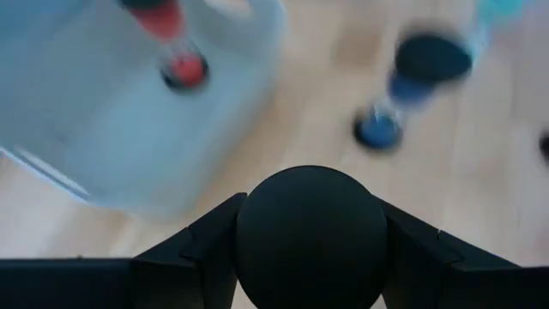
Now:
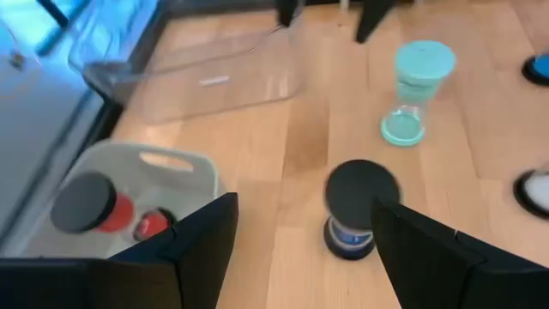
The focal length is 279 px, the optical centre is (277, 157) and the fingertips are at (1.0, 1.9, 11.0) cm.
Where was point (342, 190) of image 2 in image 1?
[420, 52]
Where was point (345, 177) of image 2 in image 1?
[422, 45]
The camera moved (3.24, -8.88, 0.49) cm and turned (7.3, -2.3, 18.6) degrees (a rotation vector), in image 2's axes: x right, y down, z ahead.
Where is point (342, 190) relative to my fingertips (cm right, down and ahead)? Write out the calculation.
In image 1: (420, 52)
Lens distortion: small
Without the rotation = (420, 52) rotated by (-7.3, 2.3, -18.6) degrees = (392, 49)
Shift in y = 49 − 190 = -141 px
Pixels from centre = 49 − 157 = -108 px
Depth = (focal length × move down − pixels from centre × move ahead) / shift = (279 × (-8.88) − (-108) × 0.49) / (-141) = (-2477.52 − (-52.92)) / (-141) = -2424.6 / (-141) = 17.2 cm
Right of the camera = (x − centre x) × depth / focal length = (342 − 277) × 17.2 / 279 = 4.0 cm
Down from the camera = (y − centre y) × depth / focal length = (190 − 157) × 17.2 / 279 = 2.0 cm
From the fingertips = (right, down, depth) − fingertips = (4.0, 2.0, 17.2) − (1.0, 1.9, 11.0) = (3.0, 0.1, 6.2) cm
Is that point where the fingertips would close? no
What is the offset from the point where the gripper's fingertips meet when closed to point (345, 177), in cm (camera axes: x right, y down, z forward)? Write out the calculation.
In image 1: (422, 45)
Lens distortion: small
Without the rotation = (422, 45) rotated by (-7.3, 2.3, -18.6) degrees = (392, 42)
Shift in y = 42 − 177 = -135 px
Pixels from centre = 42 − 157 = -115 px
Depth = (focal length × move down − pixels from centre × move ahead) / shift = (279 × (-8.88) − (-115) × 0.49) / (-135) = (-2477.52 − (-56.35)) / (-135) = -2421.17 / (-135) = 17.9 cm
Right of the camera = (x − centre x) × depth / focal length = (345 − 277) × 17.9 / 279 = 4.4 cm
Down from the camera = (y − centre y) × depth / focal length = (177 − 157) × 17.9 / 279 = 1.3 cm
From the fingertips = (right, down, depth) − fingertips = (4.4, 1.3, 17.9) − (1.0, 1.9, 11.0) = (3.4, -0.6, 6.9) cm
Is that point where the fingertips would close? no
